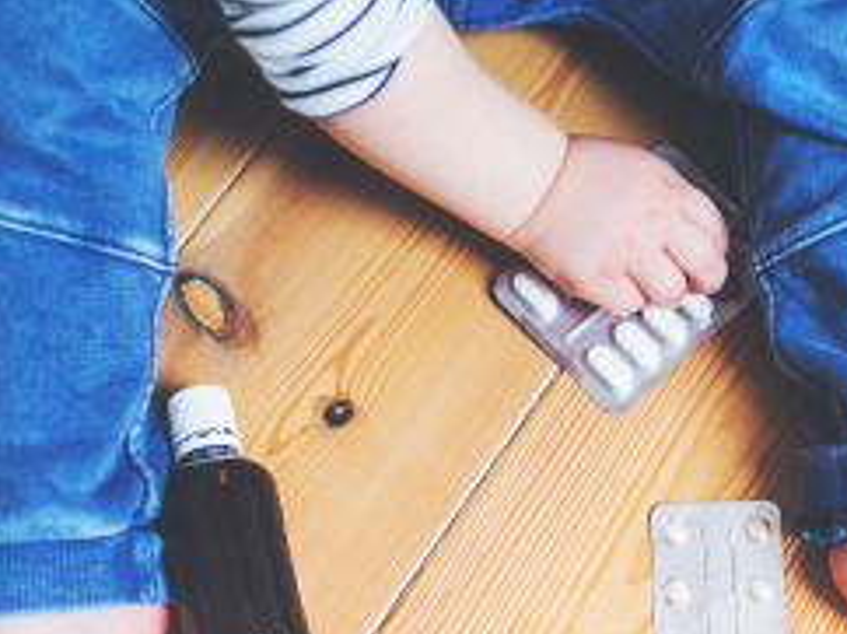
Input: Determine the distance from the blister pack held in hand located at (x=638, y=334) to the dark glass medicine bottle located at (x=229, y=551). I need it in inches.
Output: 5.6
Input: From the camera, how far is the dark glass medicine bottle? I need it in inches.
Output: 17.3
